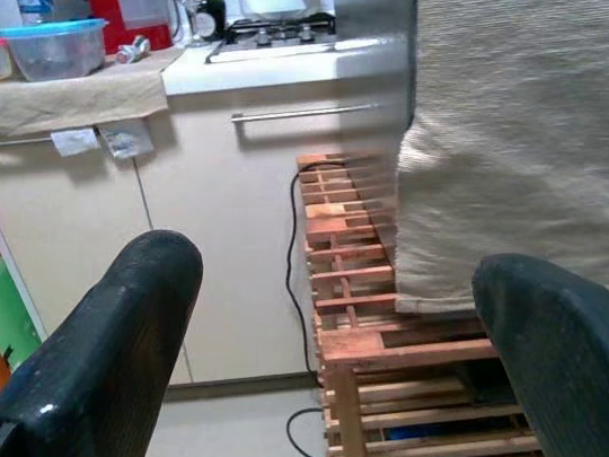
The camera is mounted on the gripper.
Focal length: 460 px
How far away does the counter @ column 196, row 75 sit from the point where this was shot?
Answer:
73.8 centimeters
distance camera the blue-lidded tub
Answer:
71.1 centimeters
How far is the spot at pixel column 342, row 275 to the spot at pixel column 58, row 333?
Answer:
43.6 centimeters
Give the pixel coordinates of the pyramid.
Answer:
No pyramid in this image
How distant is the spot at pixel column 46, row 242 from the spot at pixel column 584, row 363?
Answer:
97.1 centimeters
